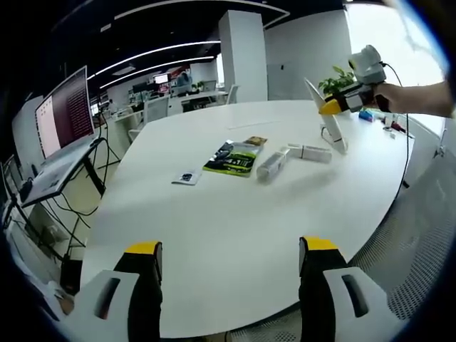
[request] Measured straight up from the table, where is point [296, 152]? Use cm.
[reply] 1.6
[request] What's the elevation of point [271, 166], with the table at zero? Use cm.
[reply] 2.9
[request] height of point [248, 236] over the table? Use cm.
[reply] 0.0
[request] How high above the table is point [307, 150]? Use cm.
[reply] 2.6
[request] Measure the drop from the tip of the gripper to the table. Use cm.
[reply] 8.6
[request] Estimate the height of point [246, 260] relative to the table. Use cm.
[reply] 0.0
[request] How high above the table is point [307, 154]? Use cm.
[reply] 1.7
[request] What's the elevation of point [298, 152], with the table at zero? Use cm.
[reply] 1.7
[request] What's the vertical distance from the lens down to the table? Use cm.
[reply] 19.7
